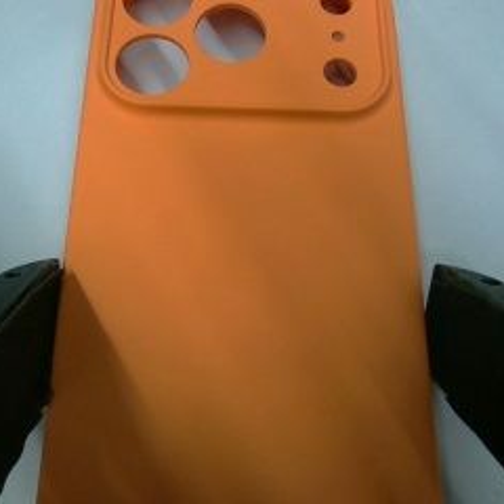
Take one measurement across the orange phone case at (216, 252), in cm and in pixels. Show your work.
Real size ≈ 6.6 cm
Edges: (66, 252), (416, 252)
Apparent size = 416 - 66 = 350 px
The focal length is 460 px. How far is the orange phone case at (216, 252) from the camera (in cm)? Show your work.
Distance from the camera = focal length × real size / apparent size = 460 × 6.6 / 350 = 8.7 cm
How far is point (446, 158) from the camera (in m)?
0.114
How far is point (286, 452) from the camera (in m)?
0.076
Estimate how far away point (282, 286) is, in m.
0.083
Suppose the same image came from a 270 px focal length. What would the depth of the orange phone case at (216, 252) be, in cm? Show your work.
Distance from the camera = focal length × real size / apparent size = 270 × 6.6 / 350 = 5.1 cm
